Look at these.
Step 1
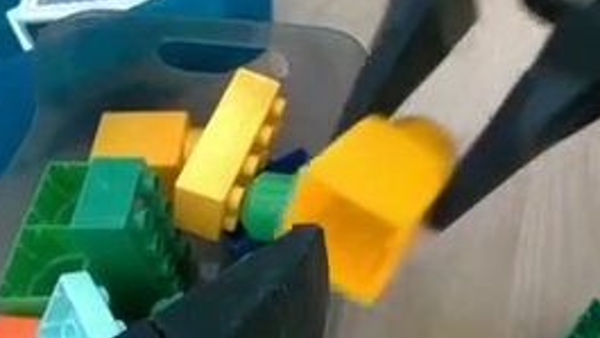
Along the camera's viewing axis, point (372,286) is 20.3 centimeters out.
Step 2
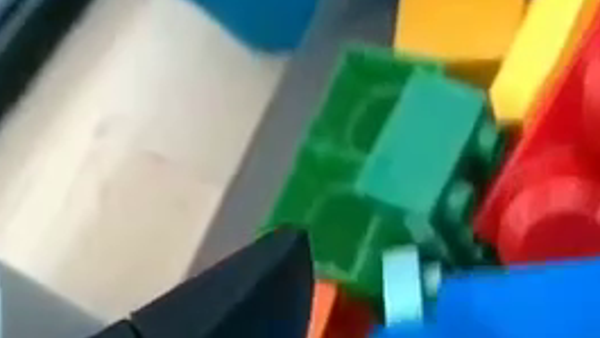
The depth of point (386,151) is 16.3 centimeters.
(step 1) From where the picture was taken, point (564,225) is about 31.9 centimeters away.
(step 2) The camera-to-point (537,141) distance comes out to 14.1 centimeters.
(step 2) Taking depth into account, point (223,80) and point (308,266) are 18.0 centimeters apart.
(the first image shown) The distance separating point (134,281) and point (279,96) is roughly 8.9 centimeters.
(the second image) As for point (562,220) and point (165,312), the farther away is point (562,220).
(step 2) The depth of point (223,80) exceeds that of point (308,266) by 17.1 centimeters.
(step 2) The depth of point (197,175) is 26.6 centimeters.
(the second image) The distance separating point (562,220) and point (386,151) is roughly 4.6 centimeters.
